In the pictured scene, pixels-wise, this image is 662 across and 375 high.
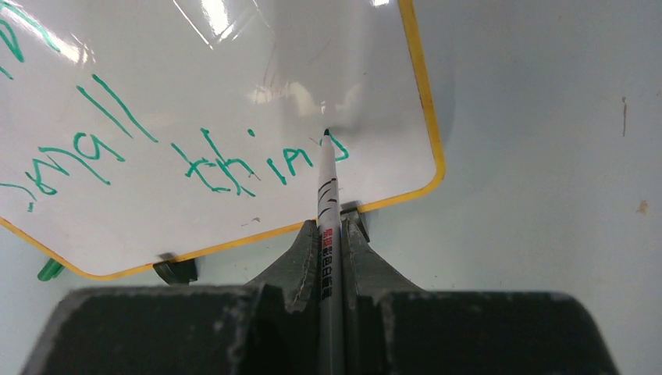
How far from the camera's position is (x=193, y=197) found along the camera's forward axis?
22.4cm

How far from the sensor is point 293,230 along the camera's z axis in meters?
0.245

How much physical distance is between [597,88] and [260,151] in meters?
0.219

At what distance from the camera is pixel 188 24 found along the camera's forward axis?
0.150 meters

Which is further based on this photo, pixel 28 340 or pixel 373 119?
pixel 28 340

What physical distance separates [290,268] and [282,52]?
111mm

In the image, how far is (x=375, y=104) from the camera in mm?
178

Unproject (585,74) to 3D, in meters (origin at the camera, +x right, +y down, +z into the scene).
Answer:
(0.164, -0.075, 0.217)

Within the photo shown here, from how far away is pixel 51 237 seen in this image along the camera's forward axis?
9.91 inches

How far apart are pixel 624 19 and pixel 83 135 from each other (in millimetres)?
340

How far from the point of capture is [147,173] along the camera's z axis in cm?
21.1

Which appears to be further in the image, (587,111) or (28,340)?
(28,340)

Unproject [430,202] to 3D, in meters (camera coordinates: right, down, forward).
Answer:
(0.069, 0.009, 0.238)

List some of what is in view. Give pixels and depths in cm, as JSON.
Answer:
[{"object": "white marker", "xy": [328, 196], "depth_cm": 13.8}]

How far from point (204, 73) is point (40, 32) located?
7.3 cm

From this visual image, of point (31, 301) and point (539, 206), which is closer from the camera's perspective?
point (539, 206)

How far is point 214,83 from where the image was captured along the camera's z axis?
0.560 ft

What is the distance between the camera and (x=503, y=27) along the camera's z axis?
231 millimetres
